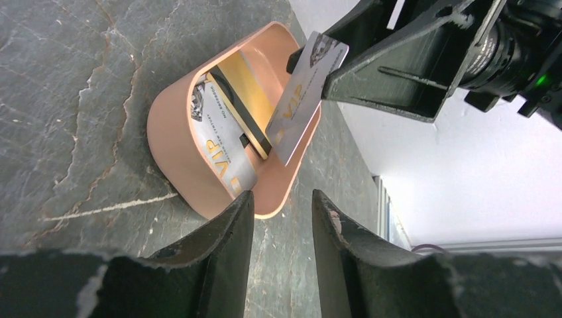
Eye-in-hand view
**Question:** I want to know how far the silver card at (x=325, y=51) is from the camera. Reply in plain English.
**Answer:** Estimated at 18.2 cm.

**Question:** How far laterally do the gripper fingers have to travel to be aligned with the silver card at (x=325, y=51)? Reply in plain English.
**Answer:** Maybe 2.8 cm right.

